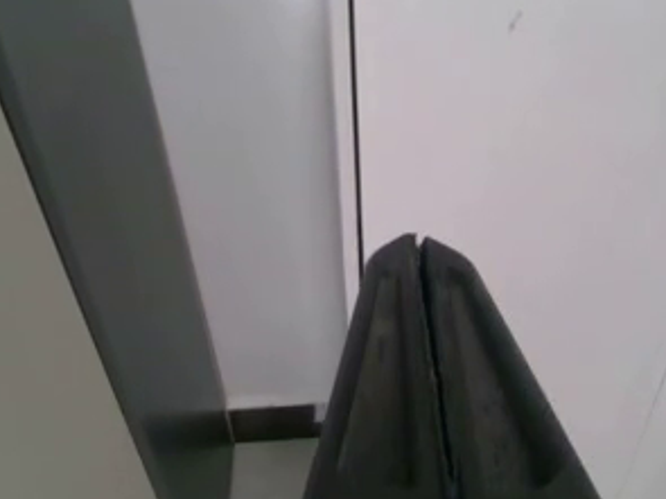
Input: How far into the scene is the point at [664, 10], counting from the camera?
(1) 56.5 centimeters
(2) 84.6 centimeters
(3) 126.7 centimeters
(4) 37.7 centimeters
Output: 4
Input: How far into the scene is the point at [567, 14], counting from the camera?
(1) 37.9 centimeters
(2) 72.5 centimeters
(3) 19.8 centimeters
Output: 1
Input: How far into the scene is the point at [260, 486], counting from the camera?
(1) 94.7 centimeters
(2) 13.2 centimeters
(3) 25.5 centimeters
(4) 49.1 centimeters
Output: 1
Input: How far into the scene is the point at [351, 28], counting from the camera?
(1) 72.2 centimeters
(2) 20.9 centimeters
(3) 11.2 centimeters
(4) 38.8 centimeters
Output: 4
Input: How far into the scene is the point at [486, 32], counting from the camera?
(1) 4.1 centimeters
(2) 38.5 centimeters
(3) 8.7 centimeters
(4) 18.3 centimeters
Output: 2
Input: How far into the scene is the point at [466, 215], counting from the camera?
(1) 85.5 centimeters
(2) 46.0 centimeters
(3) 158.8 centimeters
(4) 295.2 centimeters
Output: 2
